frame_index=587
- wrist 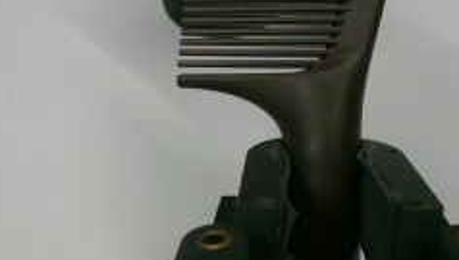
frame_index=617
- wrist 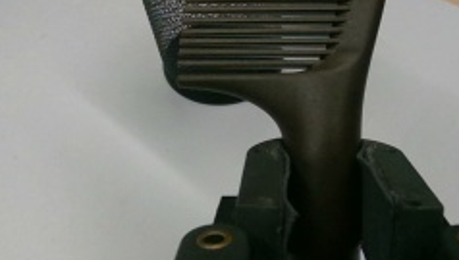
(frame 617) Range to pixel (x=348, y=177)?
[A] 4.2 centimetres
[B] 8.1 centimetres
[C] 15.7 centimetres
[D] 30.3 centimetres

[B] 8.1 centimetres

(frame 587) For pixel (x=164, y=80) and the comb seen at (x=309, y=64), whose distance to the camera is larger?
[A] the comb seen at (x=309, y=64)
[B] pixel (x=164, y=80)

[B] pixel (x=164, y=80)

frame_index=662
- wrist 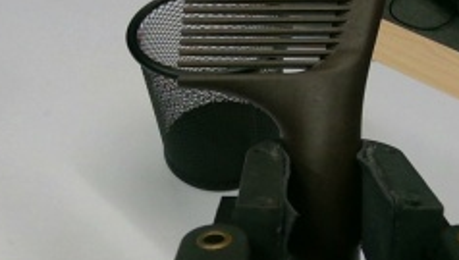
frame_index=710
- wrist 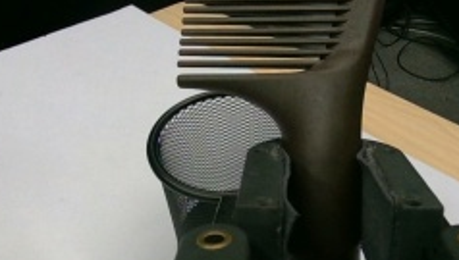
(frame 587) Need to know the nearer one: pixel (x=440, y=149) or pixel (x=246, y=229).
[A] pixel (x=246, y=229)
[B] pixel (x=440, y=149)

[A] pixel (x=246, y=229)

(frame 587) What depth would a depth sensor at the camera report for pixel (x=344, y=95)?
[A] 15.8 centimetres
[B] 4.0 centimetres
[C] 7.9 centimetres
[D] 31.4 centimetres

[C] 7.9 centimetres

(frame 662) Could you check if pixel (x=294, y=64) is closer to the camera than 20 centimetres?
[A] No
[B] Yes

[B] Yes

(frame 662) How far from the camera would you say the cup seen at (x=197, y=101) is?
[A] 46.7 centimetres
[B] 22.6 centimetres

[B] 22.6 centimetres

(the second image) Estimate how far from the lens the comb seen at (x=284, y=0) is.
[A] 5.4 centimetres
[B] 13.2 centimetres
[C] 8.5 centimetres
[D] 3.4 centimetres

[C] 8.5 centimetres

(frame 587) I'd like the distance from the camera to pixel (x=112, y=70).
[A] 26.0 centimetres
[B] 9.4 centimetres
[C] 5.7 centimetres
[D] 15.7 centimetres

[A] 26.0 centimetres

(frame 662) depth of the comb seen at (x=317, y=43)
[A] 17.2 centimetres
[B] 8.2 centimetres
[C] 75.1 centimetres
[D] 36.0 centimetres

[B] 8.2 centimetres

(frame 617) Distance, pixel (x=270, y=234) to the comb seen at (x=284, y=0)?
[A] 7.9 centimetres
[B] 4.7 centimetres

[B] 4.7 centimetres

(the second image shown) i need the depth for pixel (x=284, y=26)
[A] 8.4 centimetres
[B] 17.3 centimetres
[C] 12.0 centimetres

[A] 8.4 centimetres

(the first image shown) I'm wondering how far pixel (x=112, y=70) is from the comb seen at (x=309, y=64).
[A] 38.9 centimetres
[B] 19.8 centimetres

[B] 19.8 centimetres

